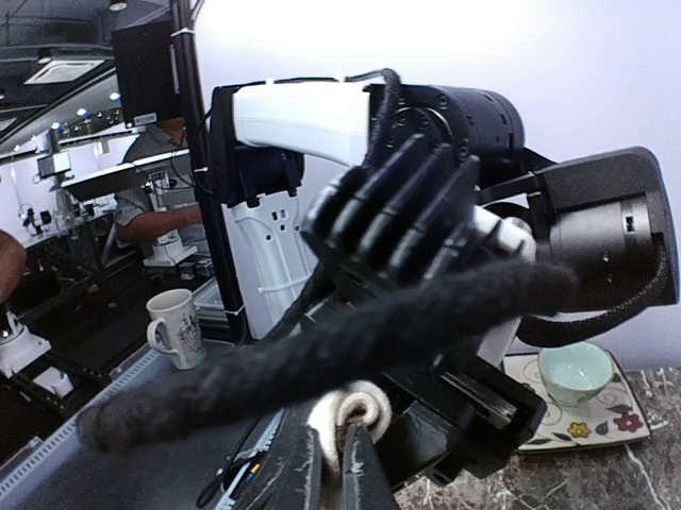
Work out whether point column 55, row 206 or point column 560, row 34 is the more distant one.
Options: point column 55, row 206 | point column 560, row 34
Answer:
point column 55, row 206
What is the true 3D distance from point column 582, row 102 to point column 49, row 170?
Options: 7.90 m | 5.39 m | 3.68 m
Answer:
3.68 m
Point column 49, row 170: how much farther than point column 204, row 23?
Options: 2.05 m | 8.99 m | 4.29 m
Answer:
2.05 m
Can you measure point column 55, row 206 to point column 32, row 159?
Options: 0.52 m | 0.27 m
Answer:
0.52 m
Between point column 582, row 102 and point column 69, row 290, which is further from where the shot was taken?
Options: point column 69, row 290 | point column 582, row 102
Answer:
point column 69, row 290
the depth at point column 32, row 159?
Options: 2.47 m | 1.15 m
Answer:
2.47 m
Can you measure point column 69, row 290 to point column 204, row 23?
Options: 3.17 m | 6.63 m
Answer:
3.17 m
